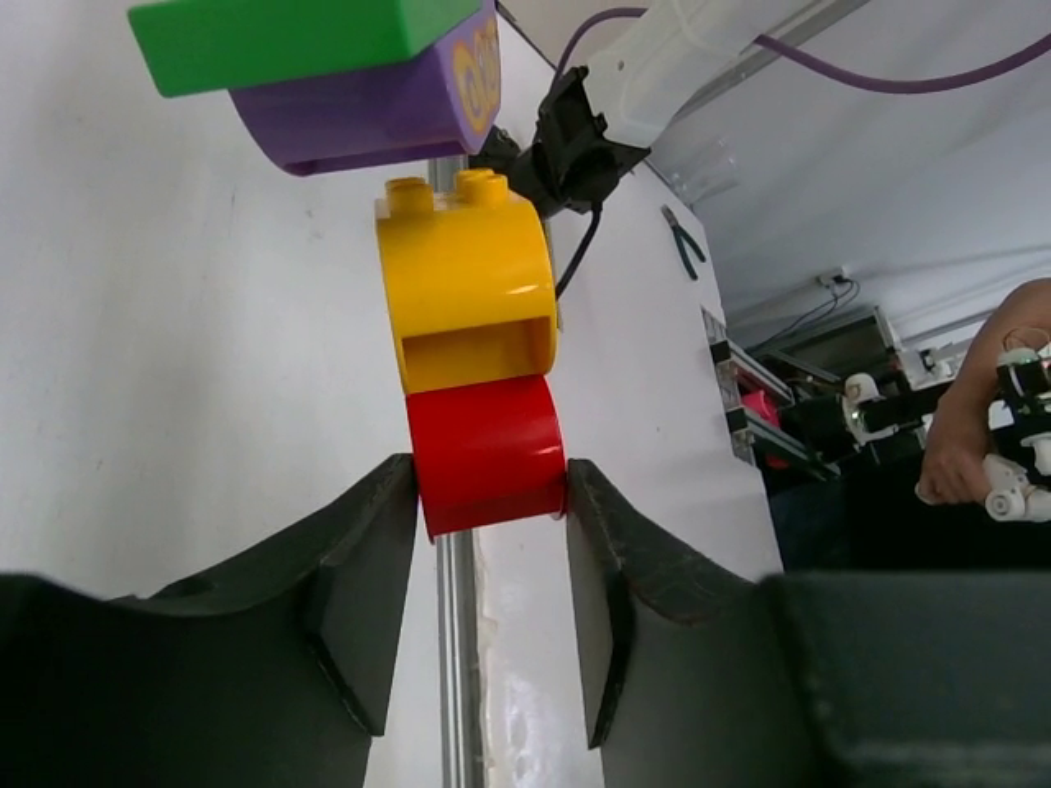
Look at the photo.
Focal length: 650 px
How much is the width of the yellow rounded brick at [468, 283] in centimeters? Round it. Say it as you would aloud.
Three centimetres

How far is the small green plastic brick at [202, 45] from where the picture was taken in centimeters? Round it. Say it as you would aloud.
Seven centimetres

